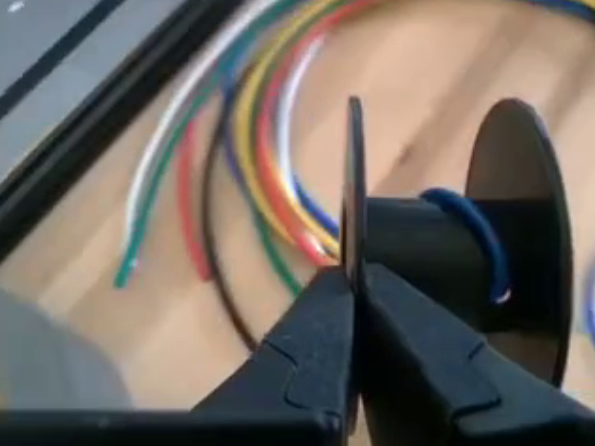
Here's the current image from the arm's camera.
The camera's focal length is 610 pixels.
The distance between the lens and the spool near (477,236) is 132 mm.
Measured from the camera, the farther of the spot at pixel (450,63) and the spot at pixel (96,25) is the spot at pixel (96,25).
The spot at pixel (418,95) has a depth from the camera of 320 mm.
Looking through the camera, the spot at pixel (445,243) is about 132 mm away.
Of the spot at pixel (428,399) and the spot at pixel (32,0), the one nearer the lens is the spot at pixel (428,399).
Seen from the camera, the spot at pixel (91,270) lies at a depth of 302 mm.
